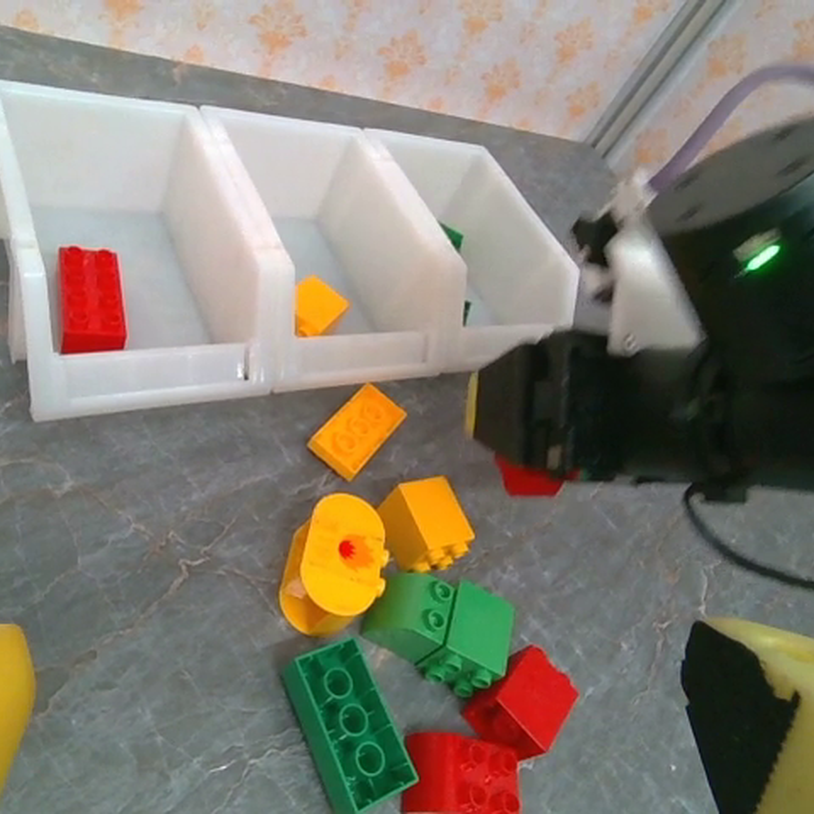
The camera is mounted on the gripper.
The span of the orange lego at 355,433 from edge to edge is 3.3 cm.
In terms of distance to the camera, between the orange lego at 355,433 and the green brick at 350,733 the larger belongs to the orange lego.
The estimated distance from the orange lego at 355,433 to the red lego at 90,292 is 16.5 cm.
